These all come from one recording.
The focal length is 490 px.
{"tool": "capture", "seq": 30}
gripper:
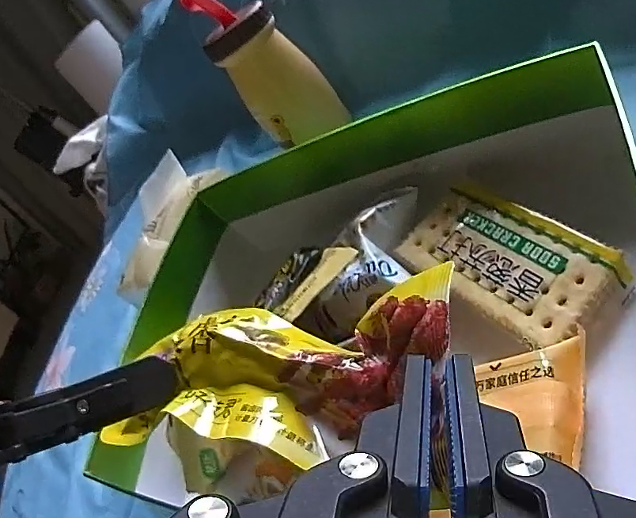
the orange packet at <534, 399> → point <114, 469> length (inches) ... 8.7
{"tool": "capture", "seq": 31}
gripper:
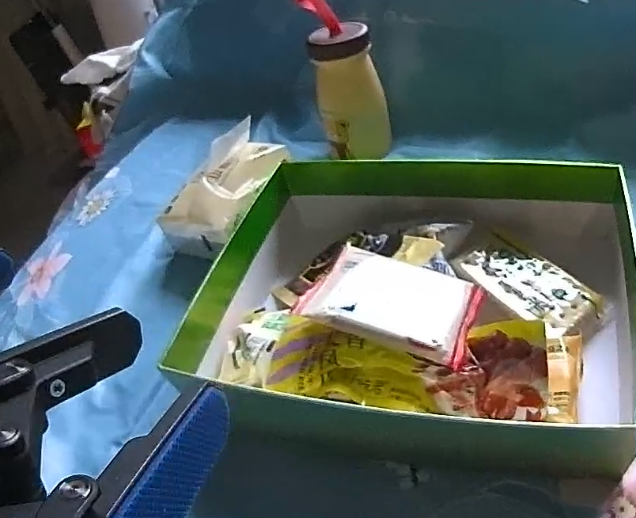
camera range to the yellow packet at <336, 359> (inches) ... 10.5
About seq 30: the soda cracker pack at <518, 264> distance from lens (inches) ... 7.7
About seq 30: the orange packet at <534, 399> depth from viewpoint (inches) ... 5.7
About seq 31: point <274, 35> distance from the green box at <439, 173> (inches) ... 14.9
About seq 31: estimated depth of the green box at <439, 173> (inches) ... 13.8
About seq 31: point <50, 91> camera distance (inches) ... 49.2
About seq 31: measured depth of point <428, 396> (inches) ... 9.8
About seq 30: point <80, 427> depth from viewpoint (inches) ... 6.2
